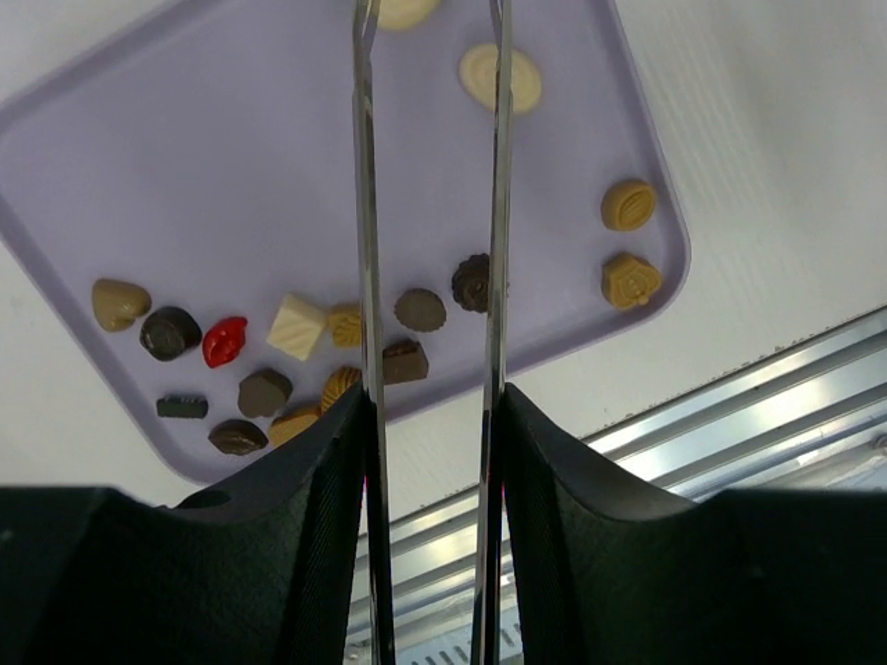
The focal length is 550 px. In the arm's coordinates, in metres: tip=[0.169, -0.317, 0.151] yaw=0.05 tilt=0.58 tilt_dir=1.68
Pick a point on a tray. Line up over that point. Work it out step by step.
Tray: pixel (208, 166)
Spot straight below the gripper: (445, 293)
Offset right in the image ≈ -0.115 m
Offset up in the image ≈ 0.062 m
Image right, in the arm's axes = (cos(yaw), sin(yaw)) = (cos(0.05), sin(0.05)) = (0.999, 0.050)
Image up, in the arm's axes = (-sin(yaw), cos(yaw)) = (-0.050, 0.999)
Move = offset right × image right + offset up × image up = -0.115 × (0.999, 0.050) + 0.062 × (-0.050, 0.999) = (-0.118, 0.056) m
Goal = tip + move = (0.169, -0.317) + (-0.118, 0.056) = (0.051, -0.261) m
Distance to move = √((-0.118)² + 0.056²) = 0.131 m
Lined up already (within 0.02 m)? 0.131 ≥ 0.02, so no
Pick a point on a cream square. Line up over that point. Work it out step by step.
Cream square: pixel (297, 326)
Spot straight below the gripper: (445, 293)
Offset right in the image ≈ -0.074 m
Offset up in the image ≈ -0.014 m
Image right, in the arm's axes = (cos(yaw), sin(yaw)) = (cos(0.05), sin(0.05)) = (0.999, 0.050)
Image up, in the arm's axes = (-sin(yaw), cos(yaw)) = (-0.050, 0.999)
Move = offset right × image right + offset up × image up = -0.074 × (0.999, 0.050) + (-0.014) × (-0.050, 0.999) = (-0.073, -0.018) m
Goal = tip + move = (0.169, -0.317) + (-0.073, -0.018) = (0.096, -0.335) m
Distance to move = √((-0.073)² + (-0.018)²) = 0.075 m
Lined up already (within 0.02 m)? 0.075 ≥ 0.02, so no
